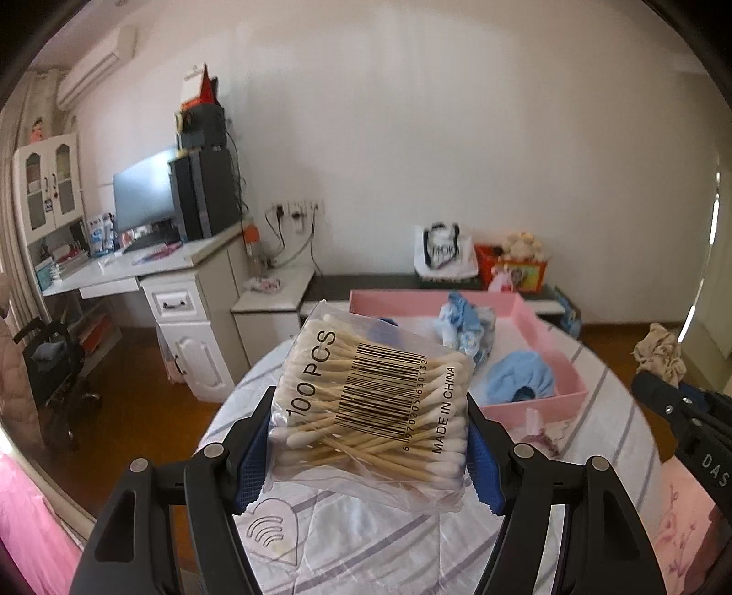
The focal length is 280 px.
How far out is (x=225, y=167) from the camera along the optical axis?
3.579 feet

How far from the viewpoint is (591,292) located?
62.96 inches

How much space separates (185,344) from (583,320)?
8.366ft

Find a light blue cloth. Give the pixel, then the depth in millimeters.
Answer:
(522, 377), 304 millimeters

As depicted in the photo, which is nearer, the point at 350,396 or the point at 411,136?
the point at 350,396

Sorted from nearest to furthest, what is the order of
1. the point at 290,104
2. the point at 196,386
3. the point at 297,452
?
the point at 297,452, the point at 290,104, the point at 196,386

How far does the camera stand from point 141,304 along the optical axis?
5.590 feet

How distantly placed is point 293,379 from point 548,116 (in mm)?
1792

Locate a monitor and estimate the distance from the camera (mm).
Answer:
[144,196], 1128 mm

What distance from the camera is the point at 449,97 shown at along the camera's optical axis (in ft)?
3.43

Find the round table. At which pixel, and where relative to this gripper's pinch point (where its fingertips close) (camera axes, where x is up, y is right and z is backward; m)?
(366, 526), offset (-0.152, -0.003, -0.081)

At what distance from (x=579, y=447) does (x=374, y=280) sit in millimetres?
1251

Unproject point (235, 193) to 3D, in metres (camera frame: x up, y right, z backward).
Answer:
(0.680, -0.711, -1.279)

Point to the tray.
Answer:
(525,404)

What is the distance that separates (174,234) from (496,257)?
1.65 metres

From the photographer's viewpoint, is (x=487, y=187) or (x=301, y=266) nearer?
(x=487, y=187)

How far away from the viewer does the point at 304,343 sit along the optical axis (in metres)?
0.10

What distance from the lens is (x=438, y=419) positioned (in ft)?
0.30

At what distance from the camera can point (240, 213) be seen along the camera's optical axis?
1.31 meters

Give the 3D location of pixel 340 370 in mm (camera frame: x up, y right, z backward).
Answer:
(-17, -10, -100)

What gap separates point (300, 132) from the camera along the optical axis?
1147 millimetres
